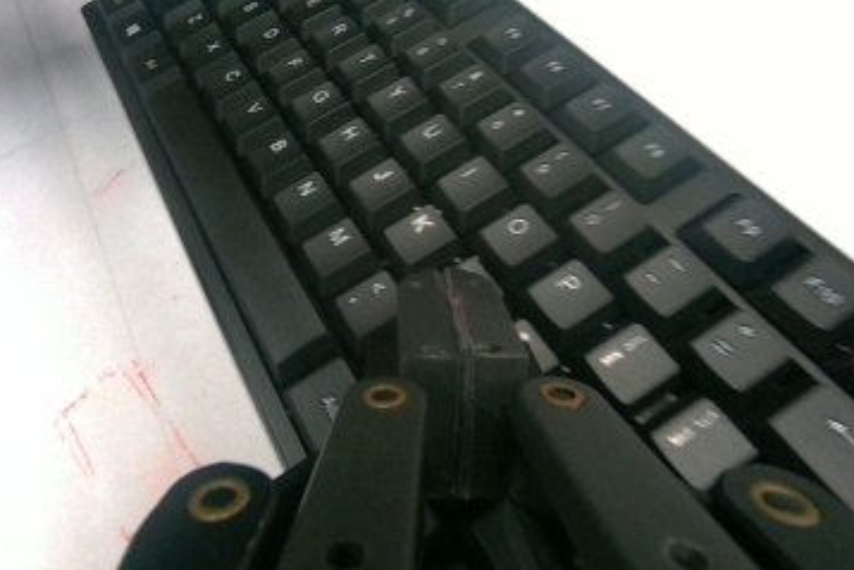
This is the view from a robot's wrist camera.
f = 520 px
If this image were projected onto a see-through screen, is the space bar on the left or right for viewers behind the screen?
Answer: right
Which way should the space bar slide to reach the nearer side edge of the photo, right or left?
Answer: left
